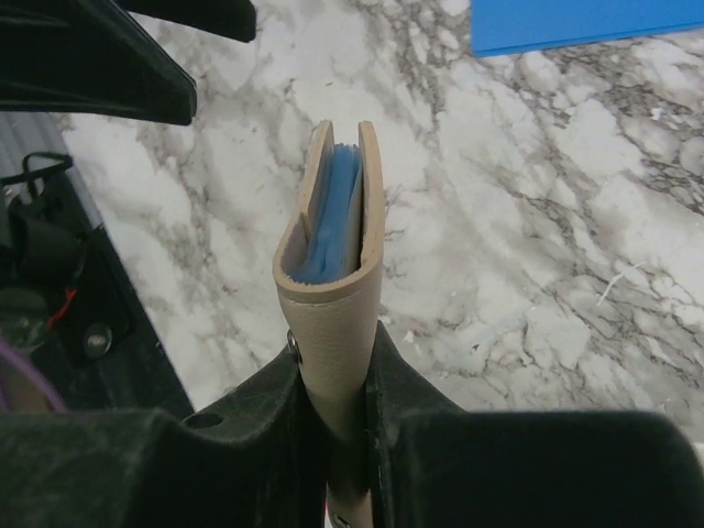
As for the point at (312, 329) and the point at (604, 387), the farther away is the point at (604, 387).
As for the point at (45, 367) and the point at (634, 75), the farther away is the point at (45, 367).
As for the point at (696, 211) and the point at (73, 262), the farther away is the point at (73, 262).
